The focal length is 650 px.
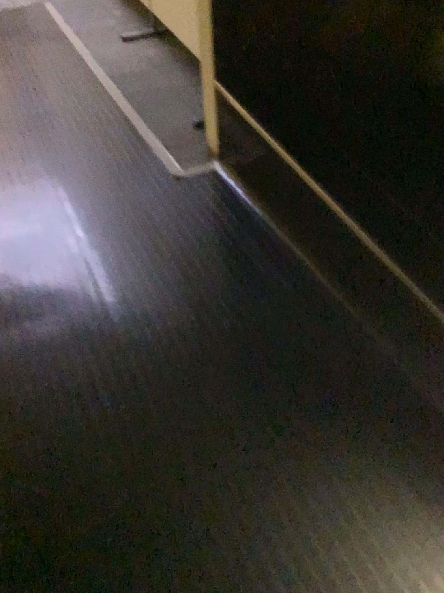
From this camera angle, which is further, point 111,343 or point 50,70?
point 50,70

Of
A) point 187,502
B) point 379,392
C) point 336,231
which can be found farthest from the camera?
point 336,231

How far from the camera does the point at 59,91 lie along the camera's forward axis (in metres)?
3.37

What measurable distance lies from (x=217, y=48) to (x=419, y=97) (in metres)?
1.13

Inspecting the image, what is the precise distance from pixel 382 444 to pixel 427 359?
0.23 meters

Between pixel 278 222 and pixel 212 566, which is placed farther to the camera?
pixel 278 222

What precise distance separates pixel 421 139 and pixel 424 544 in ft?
2.70

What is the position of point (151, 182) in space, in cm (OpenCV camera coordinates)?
(-28, -44, 253)

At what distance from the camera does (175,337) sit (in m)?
1.83

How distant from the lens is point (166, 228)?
2271mm

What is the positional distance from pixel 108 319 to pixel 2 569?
0.75 metres

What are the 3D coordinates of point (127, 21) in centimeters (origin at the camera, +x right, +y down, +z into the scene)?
(-63, -181, 426)

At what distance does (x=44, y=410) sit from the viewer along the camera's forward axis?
1.66 meters

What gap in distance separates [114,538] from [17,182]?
5.38 feet

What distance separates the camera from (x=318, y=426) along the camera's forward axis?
1.56 metres

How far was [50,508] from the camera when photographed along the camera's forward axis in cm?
145

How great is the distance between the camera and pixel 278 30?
1770 millimetres

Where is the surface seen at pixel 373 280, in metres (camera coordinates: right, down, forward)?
(0.40, -0.04, 1.69)

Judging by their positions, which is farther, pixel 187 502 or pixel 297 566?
pixel 187 502

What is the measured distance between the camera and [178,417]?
63.7 inches

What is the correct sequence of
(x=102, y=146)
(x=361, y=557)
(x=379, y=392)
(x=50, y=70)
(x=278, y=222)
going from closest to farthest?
(x=361, y=557)
(x=379, y=392)
(x=278, y=222)
(x=102, y=146)
(x=50, y=70)

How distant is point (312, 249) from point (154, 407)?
2.34 feet

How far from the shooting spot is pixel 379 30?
133 centimetres
